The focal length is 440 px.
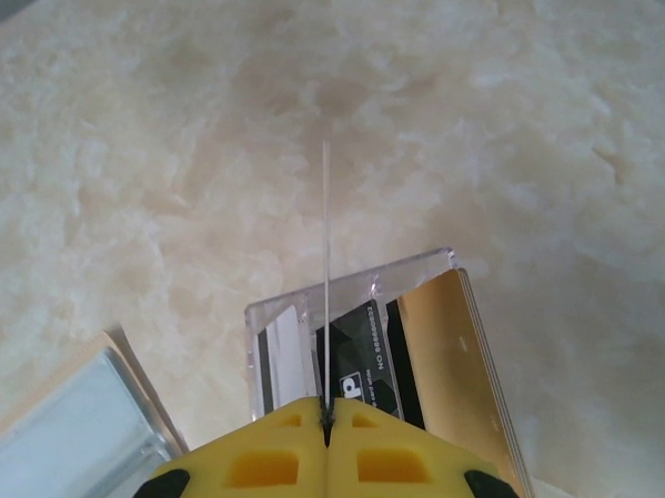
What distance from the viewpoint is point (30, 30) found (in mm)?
440

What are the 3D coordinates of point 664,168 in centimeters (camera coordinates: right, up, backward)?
(18.5, 4.5, -24.4)

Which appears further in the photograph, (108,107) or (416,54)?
(108,107)

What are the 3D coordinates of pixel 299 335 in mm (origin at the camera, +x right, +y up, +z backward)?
(-15, -39, -197)

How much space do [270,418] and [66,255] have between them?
29.1 centimetres

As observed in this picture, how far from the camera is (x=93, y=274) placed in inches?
11.63

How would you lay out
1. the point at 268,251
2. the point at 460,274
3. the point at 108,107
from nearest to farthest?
the point at 460,274, the point at 268,251, the point at 108,107

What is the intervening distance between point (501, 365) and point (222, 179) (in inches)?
8.41

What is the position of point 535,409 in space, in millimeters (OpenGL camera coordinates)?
(97, -77, -208)

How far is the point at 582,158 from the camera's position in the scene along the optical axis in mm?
257

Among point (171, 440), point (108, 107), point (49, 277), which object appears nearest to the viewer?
point (171, 440)

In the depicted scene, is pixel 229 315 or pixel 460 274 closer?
pixel 460 274

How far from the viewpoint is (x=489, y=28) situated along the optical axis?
1.026ft

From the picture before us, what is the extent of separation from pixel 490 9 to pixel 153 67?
274 millimetres

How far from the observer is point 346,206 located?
0.906 ft

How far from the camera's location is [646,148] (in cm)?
25.1

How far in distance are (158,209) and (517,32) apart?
0.280 m

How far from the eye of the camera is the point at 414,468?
0.069m

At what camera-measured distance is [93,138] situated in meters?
0.353

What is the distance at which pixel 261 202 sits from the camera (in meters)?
0.291

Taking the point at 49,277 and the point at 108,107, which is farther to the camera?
the point at 108,107

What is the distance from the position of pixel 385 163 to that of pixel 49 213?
25.6cm

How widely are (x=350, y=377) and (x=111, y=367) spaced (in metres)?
0.160
